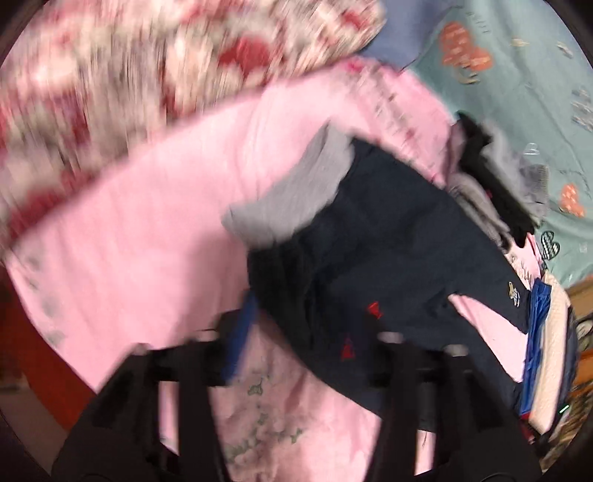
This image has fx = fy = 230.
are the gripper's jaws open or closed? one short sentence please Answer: the gripper is open, with a gap between its two fingers.
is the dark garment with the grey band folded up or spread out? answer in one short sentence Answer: it's laid spread out on the bed, not folded into a neat stack.
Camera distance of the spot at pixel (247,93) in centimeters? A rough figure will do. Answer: About 23 centimetres.
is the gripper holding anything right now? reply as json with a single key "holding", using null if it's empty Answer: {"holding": null}
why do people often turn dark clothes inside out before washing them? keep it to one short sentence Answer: it helps keep the outside from fading and wearing.
